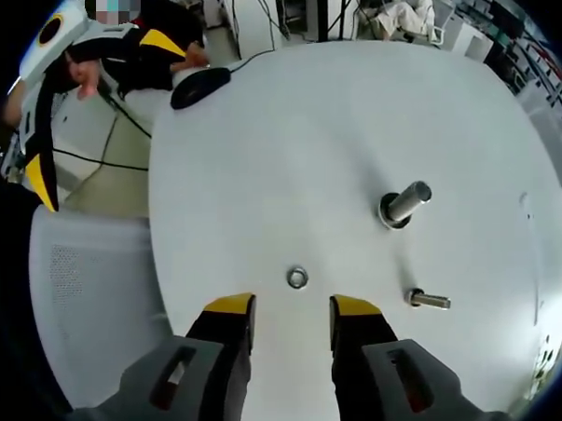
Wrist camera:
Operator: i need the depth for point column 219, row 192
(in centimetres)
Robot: 21.5 cm or so.
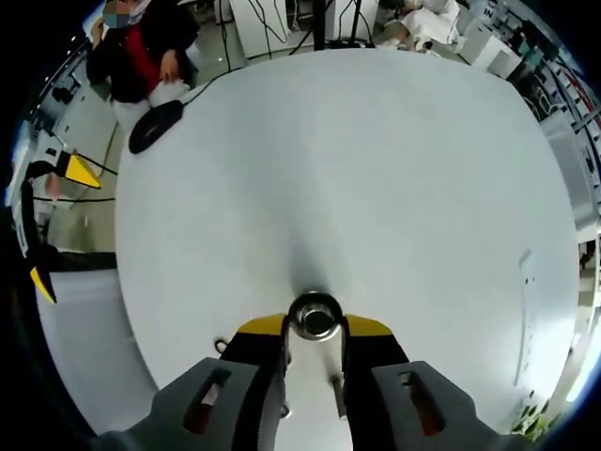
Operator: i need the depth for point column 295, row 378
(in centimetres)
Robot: 16.3 cm or so.
